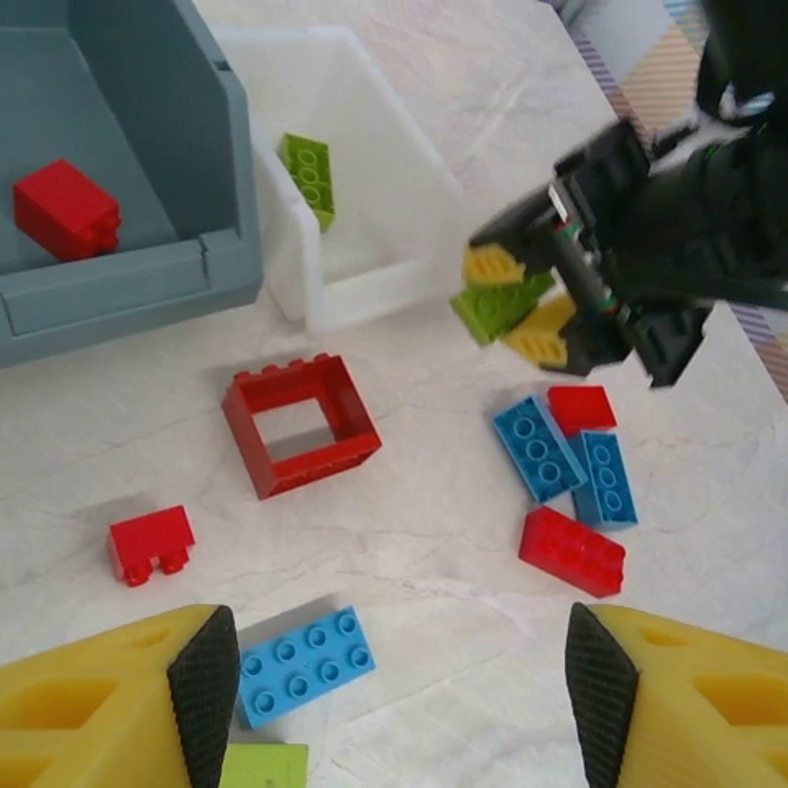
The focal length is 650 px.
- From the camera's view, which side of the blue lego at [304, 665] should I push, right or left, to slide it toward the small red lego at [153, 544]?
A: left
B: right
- B: right
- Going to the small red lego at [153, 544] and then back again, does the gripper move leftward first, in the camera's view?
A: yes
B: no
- A: yes
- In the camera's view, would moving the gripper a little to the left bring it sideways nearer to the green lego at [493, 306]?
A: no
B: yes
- A: no
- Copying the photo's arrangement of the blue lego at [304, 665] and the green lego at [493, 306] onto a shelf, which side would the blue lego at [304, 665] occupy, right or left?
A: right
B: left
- B: left
